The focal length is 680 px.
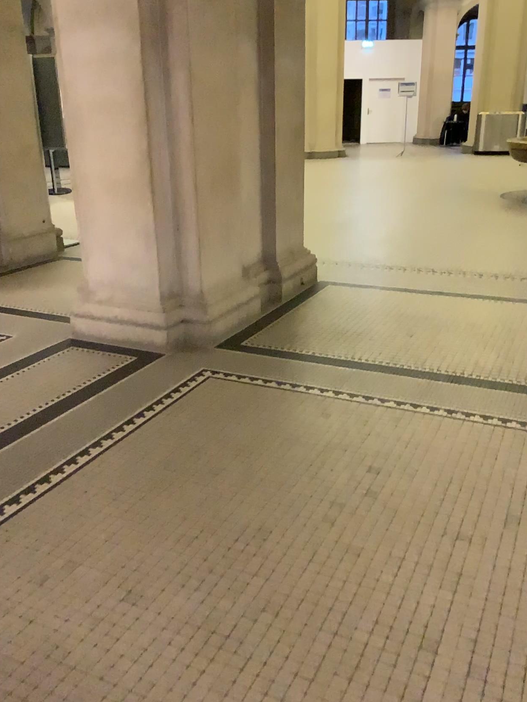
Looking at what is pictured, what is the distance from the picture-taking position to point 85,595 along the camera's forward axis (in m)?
2.00

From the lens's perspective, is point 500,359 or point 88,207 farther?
point 88,207

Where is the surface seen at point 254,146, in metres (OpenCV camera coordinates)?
(-0.06, -1.35, 4.48)

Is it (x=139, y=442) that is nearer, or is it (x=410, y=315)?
(x=139, y=442)

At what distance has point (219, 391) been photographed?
11.2ft

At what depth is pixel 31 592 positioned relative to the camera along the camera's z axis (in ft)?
6.60

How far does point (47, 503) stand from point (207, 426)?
82 cm

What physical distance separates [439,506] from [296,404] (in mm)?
1018

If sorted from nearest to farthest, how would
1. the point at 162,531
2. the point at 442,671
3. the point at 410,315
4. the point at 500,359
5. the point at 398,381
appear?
the point at 442,671 → the point at 162,531 → the point at 398,381 → the point at 500,359 → the point at 410,315

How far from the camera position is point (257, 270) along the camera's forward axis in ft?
15.8

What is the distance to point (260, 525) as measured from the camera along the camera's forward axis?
7.65 ft

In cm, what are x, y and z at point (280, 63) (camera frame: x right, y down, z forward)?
(11, -197, 467)

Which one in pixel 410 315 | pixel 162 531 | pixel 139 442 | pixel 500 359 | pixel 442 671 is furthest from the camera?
pixel 410 315

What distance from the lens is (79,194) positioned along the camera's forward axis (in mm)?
4082

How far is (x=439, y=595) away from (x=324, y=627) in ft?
1.22

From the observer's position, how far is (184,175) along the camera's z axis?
384 centimetres

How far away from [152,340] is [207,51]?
1.67 metres

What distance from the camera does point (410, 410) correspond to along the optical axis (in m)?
3.17

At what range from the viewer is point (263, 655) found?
1.76 meters

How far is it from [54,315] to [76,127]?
1.38 m

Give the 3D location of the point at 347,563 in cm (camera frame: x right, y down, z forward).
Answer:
(26, 67, 212)

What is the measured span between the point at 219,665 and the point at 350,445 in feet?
4.26

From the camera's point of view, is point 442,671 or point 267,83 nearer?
point 442,671
